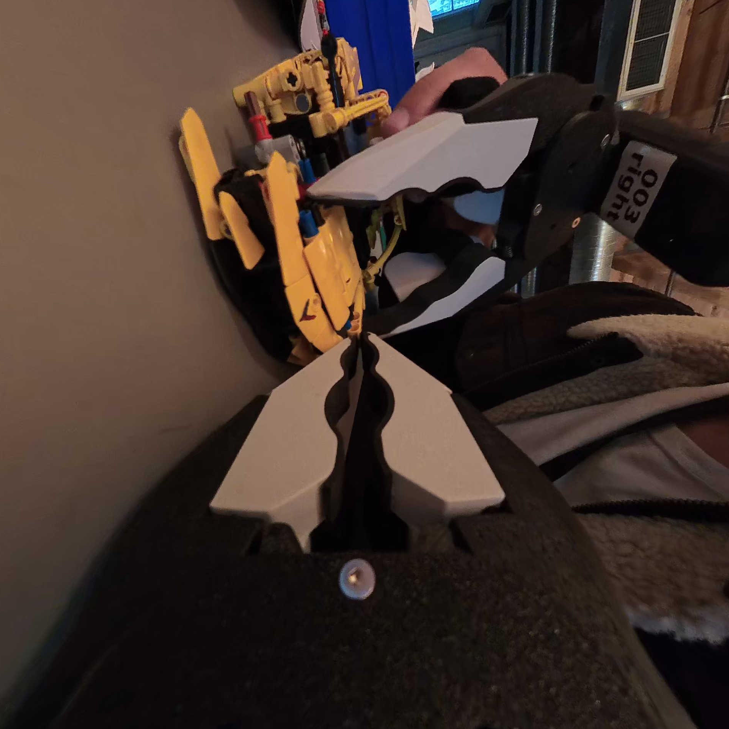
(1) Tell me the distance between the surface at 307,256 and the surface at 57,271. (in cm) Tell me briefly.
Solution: From the surface at 307,256 to the surface at 57,271 it is 6.8cm.
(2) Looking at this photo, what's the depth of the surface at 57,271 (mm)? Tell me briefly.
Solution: The surface at 57,271 has a depth from the camera of 63mm.
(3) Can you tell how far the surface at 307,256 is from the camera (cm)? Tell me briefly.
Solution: The surface at 307,256 sits 11.2cm from the camera.
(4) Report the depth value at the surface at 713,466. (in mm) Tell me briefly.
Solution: From the viewpoint of this photo, the surface at 713,466 is 176mm away.
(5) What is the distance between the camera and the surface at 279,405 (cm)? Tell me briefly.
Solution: The distance between the lens and the surface at 279,405 is 9.1cm.
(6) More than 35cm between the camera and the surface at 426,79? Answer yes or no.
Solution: No.
